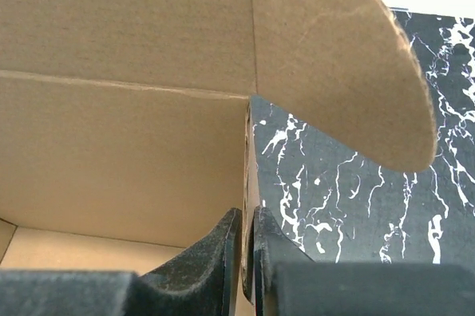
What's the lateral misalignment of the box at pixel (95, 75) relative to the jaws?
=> About 0.057 m left.
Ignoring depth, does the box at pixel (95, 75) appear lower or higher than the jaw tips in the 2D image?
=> The box at pixel (95, 75) is higher in the 2D image.
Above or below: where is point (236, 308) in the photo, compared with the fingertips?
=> In the photo, point (236, 308) is below the fingertips.
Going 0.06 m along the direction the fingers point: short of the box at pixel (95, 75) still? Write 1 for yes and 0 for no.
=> 0
